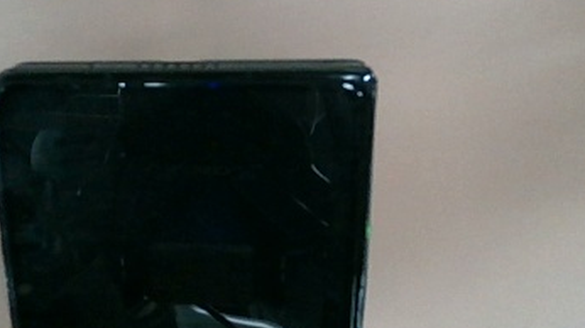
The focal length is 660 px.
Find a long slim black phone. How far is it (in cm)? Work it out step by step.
Position in the image: (181, 203)
Edges: (10, 301), (360, 301)
Apparent size = 360 − 10 = 350 px
Physical size ≈ 7.0 cm
Depth = focal length × physical size / apparent size = 660 × 7.0 / 350 = 13.2 cm
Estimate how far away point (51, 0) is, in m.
0.303
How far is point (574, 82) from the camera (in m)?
0.368
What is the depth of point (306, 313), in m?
0.130
